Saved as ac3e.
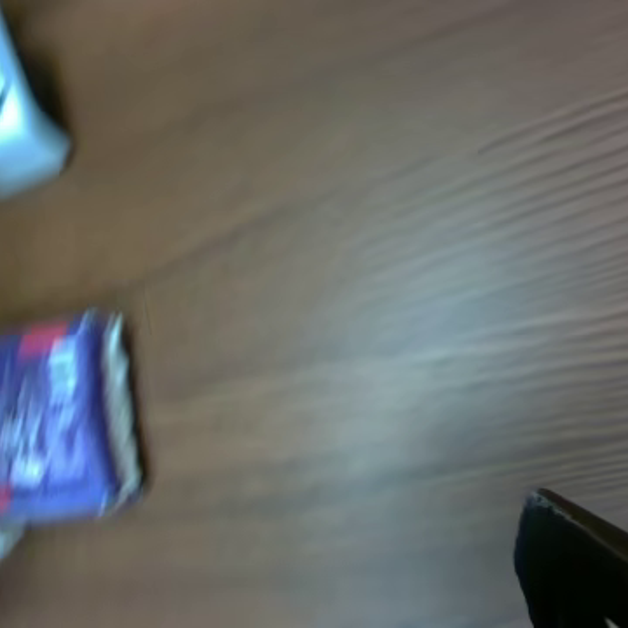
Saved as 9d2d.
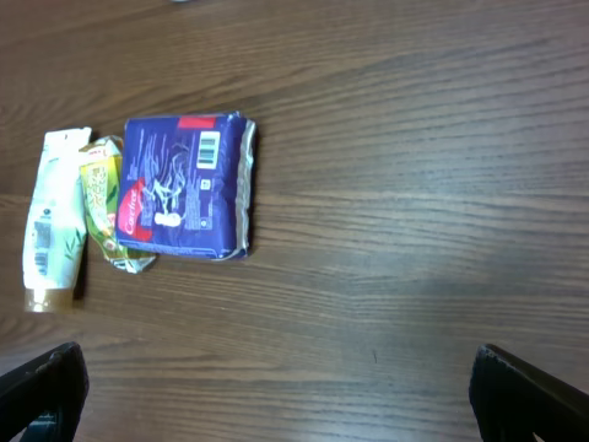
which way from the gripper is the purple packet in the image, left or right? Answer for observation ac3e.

left

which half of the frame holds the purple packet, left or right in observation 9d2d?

left

